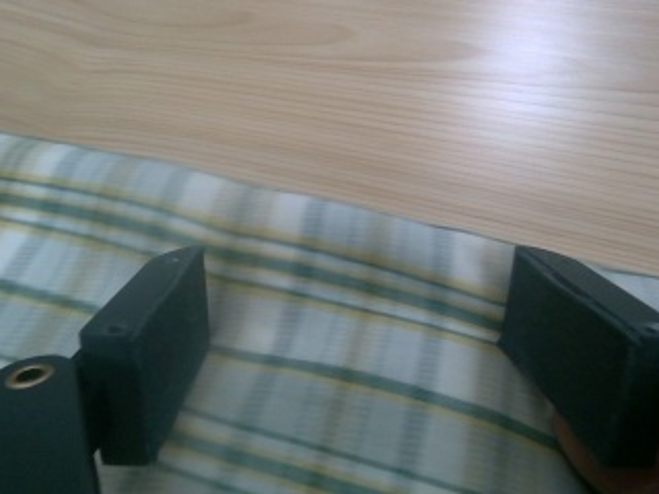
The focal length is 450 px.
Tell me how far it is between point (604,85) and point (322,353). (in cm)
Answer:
I get 13.3 centimeters.
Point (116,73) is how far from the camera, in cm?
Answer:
Roughly 16.4 centimeters.
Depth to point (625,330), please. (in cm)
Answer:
The camera is 6.3 centimeters from point (625,330).
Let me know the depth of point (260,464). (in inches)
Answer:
Point (260,464) sits about 3.6 inches away.
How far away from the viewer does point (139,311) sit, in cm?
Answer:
It's about 6.7 centimeters away.
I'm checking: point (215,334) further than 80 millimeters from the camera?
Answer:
Yes
